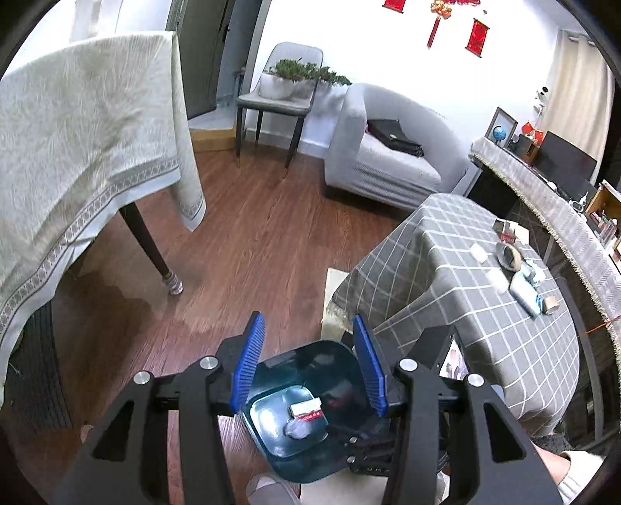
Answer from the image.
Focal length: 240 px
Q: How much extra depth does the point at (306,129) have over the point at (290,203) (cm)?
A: 37.2 cm
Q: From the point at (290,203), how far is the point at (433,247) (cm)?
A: 96.8 cm
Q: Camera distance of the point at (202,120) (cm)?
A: 186.0 cm
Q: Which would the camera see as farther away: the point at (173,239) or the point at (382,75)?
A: the point at (382,75)
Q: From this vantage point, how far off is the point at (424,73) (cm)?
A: 110.9 cm
